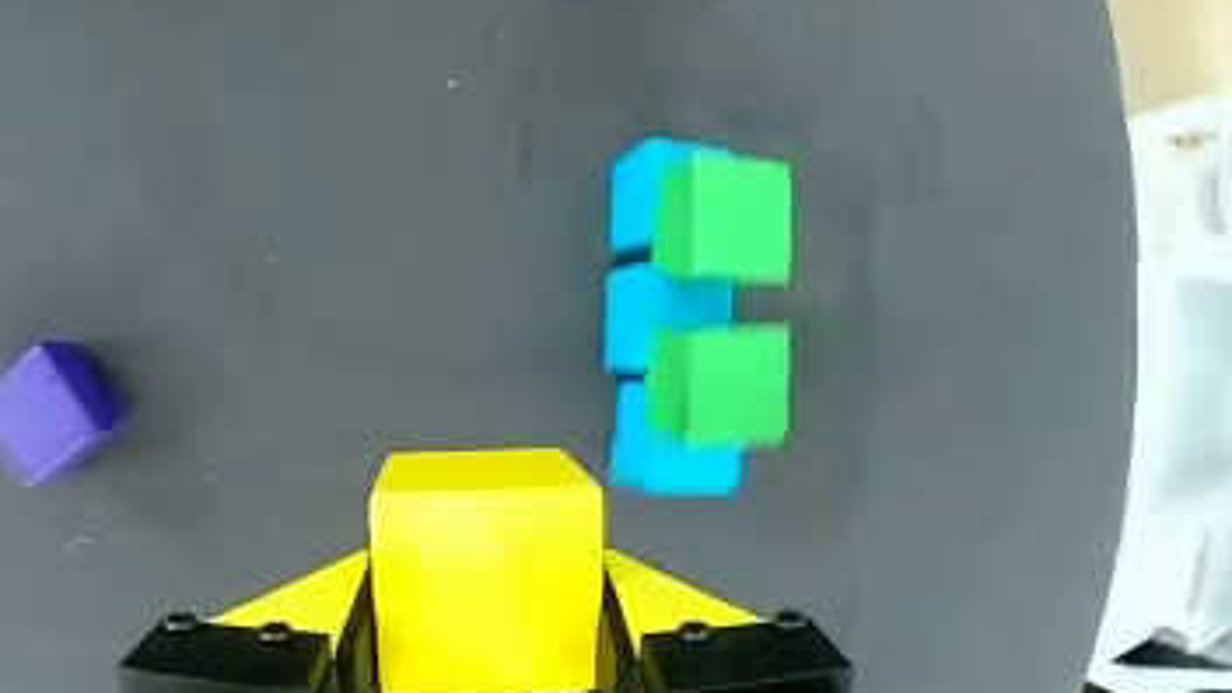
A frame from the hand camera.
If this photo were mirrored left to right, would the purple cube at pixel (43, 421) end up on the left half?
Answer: No
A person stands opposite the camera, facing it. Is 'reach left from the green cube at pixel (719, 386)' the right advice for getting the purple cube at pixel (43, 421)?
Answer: No
